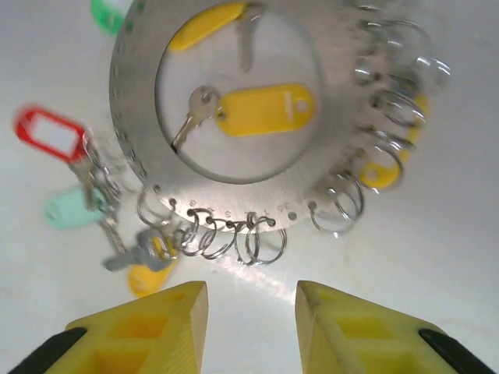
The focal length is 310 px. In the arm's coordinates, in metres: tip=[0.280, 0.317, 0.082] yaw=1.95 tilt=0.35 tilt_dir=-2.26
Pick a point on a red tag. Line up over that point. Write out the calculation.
Red tag: pixel (52, 134)
Where the gripper would land: (275, 229)
Gap right in the picture ≈ -0.133 m
Gap up in the picture ≈ 0.051 m
Picture right, in the arm's axes = (cos(yaw), sin(yaw)) = (cos(1.95), sin(1.95)) = (-0.370, 0.929)
Picture up, in the arm's axes = (-sin(yaw), cos(yaw)) = (-0.929, -0.370)
Move = gap right × picture right + gap up × picture up = -0.133 × (-0.370, 0.929) + 0.051 × (-0.929, -0.370) = (0.002, -0.142) m
Goal = tip + move = (0.280, 0.317) + (0.002, -0.142) = (0.282, 0.175) m
Length of the move = √(0.002² + (-0.142)²) = 0.142 m
Lined up to begin with (within 0.02 m)? 0.142 ≥ 0.02, so no
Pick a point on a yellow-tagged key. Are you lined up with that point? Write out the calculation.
Yellow-tagged key: pixel (281, 108)
Where the gripper would land: (275, 229)
Gap right in the picture ≈ 0.003 m
Gap up in the picture ≈ 0.062 m
Picture right, in the arm's axes = (cos(yaw), sin(yaw)) = (cos(1.95), sin(1.95)) = (-0.370, 0.929)
Picture up, in the arm's axes = (-sin(yaw), cos(yaw)) = (-0.929, -0.370)
Move = gap right × picture right + gap up × picture up = 0.003 × (-0.370, 0.929) + 0.062 × (-0.929, -0.370) = (-0.059, -0.020) m
Goal = tip + move = (0.280, 0.317) + (-0.059, -0.020) = (0.221, 0.297) m
Length of the move = √((-0.059)² + (-0.020)²) = 0.062 m
Lined up (within 0.02 m)? 0.062 ≥ 0.02, so no
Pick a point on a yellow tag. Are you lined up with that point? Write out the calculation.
Yellow tag: pixel (215, 17)
Where the gripper would land: (275, 229)
Gap right in the picture ≈ -0.029 m
Gap up in the picture ≈ 0.106 m
Picture right, in the arm's axes = (cos(yaw), sin(yaw)) = (cos(1.95), sin(1.95)) = (-0.370, 0.929)
Picture up, in the arm's axes = (-sin(yaw), cos(yaw)) = (-0.929, -0.370)
Move = gap right × picture right + gap up × picture up = -0.029 × (-0.370, 0.929) + 0.106 × (-0.929, -0.370) = (-0.088, -0.066) m
Goal = tip + move = (0.280, 0.317) + (-0.088, -0.066) = (0.192, 0.251) m
Length of the move = √((-0.088)² + (-0.066)²) = 0.110 m
Lined up (within 0.02 m)? 0.110 ≥ 0.02, so no
